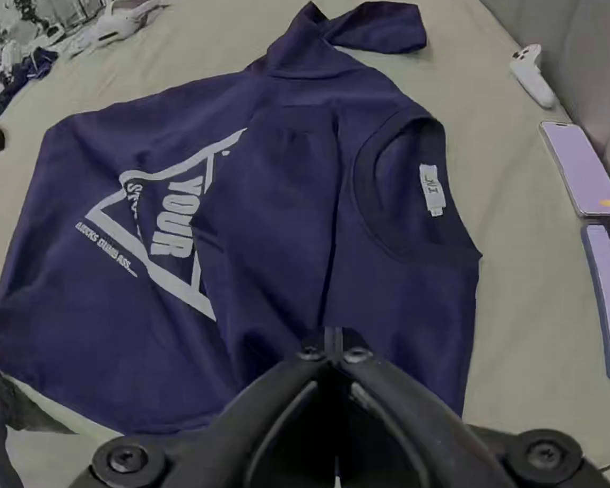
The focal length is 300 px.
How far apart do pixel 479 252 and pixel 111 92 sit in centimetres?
64.5

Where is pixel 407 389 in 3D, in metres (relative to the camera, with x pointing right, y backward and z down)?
(0.026, -0.072, 0.039)

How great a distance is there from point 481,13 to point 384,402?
756 mm

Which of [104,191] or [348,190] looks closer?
[348,190]

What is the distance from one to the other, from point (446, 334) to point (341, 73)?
13.62 inches

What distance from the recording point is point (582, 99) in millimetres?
252

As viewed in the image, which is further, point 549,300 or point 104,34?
point 104,34

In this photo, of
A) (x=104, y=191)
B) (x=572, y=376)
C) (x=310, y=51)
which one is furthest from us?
(x=310, y=51)

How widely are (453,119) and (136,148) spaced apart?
40.2 cm

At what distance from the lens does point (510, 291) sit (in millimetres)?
216

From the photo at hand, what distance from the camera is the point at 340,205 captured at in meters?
0.267

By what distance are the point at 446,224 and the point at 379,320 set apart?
0.108 meters

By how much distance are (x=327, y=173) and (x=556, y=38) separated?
42.1 cm

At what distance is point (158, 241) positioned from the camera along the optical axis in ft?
0.932

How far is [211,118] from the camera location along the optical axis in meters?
0.352

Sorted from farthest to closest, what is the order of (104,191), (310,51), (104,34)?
(104,34), (310,51), (104,191)

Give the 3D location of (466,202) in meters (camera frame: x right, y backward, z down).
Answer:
(0.155, -0.261, -0.037)

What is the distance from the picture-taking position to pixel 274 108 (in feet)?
1.112

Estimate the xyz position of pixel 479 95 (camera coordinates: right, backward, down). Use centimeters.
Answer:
(23.4, -32.5, -19.5)

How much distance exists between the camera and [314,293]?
237 millimetres

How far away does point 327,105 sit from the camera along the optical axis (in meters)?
0.329

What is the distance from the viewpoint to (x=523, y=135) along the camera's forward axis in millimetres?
285
